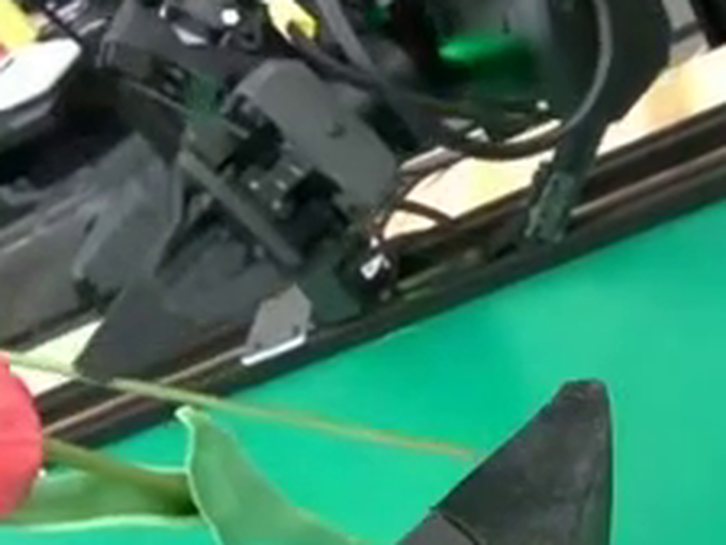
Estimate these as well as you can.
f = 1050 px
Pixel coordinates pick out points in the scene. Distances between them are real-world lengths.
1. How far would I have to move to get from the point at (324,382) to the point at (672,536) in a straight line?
29.9cm
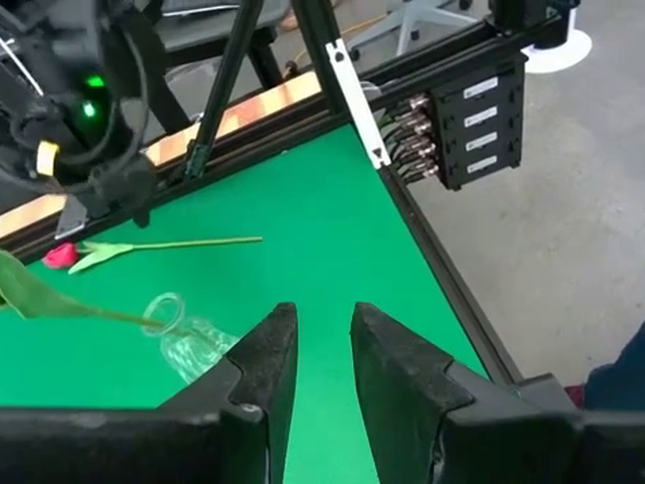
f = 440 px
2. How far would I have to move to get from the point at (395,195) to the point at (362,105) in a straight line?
12.0cm
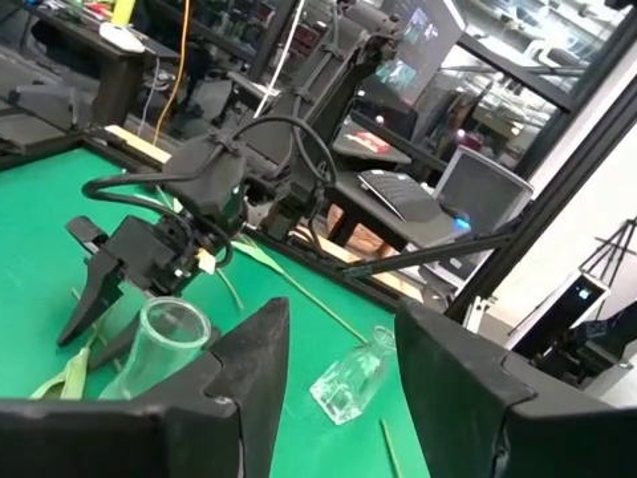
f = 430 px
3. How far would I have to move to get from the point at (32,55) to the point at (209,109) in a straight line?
138.9cm
